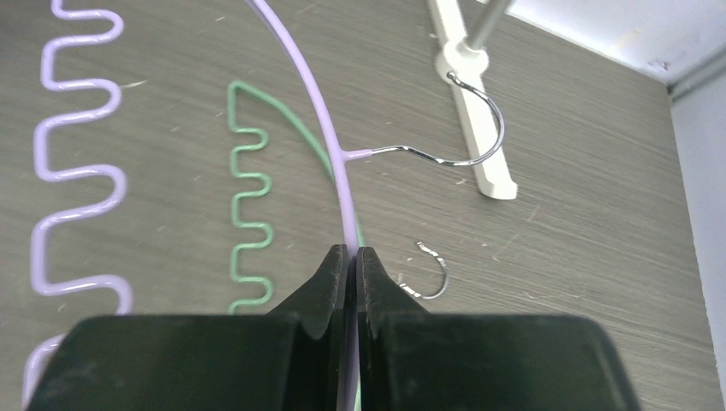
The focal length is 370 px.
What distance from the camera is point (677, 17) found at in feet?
1.716

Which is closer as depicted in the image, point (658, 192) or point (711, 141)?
point (658, 192)

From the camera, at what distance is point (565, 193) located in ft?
1.446

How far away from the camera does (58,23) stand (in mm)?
346

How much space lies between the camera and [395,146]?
39.4cm

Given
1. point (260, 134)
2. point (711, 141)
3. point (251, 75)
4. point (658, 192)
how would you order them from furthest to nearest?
point (711, 141) > point (658, 192) > point (251, 75) > point (260, 134)

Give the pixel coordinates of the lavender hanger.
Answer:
(347,197)

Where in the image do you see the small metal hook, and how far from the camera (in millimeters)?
[501, 128], 428 millimeters

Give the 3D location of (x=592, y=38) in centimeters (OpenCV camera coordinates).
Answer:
(36.3, -26.6, 56.7)

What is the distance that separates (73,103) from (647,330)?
0.615m

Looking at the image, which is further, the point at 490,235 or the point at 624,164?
the point at 624,164

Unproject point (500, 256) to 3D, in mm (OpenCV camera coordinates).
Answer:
(147, 48, 383)

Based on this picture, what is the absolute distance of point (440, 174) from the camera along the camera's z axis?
0.401 metres

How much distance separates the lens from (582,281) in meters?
0.400

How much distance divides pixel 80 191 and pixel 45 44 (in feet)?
0.504

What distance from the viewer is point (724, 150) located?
0.510 m

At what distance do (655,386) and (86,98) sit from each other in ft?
2.027

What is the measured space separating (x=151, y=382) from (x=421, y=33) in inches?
20.28

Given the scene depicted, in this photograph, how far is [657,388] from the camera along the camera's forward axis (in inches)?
14.80
